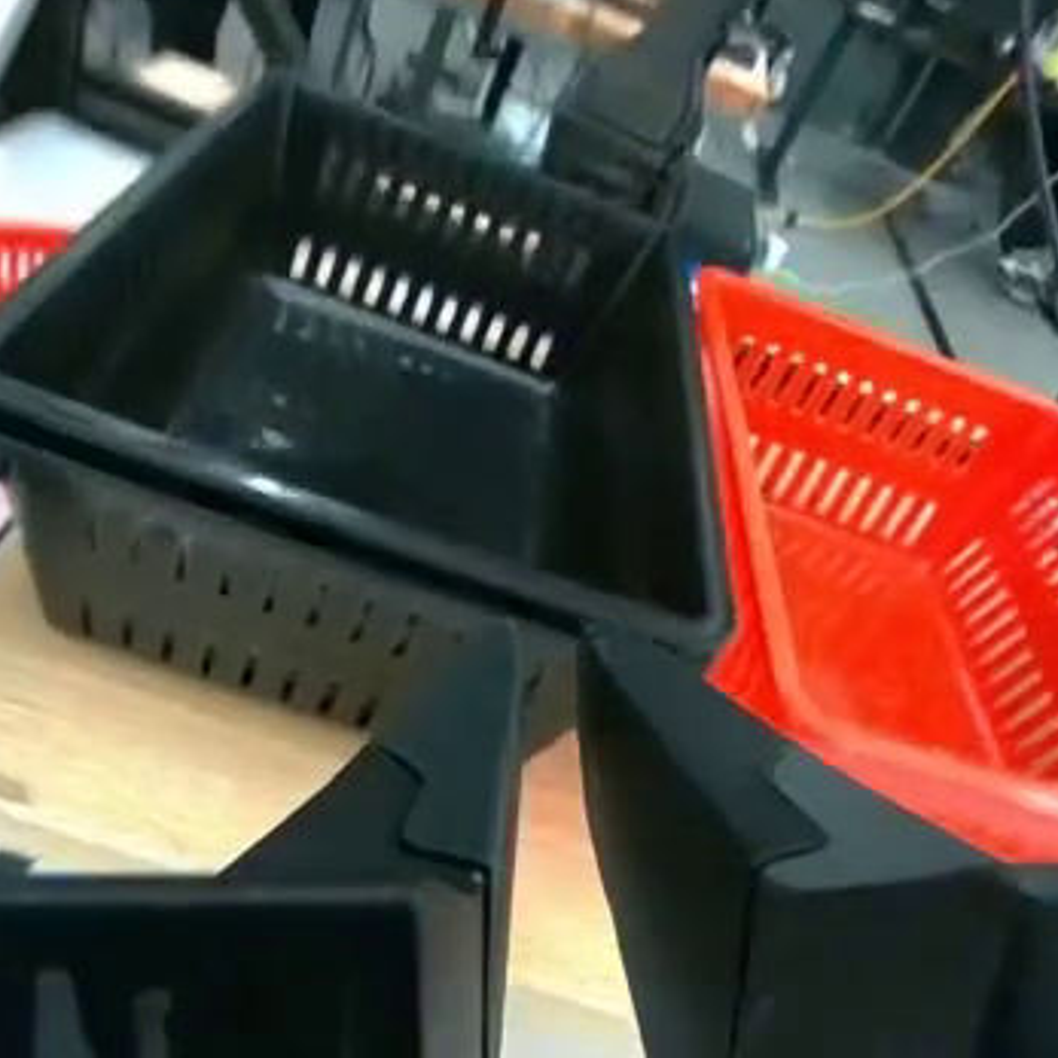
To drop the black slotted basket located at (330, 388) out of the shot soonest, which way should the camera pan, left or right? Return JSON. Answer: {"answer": "right"}
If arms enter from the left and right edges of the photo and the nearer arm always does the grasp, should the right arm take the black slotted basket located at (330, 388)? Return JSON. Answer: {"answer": "no"}
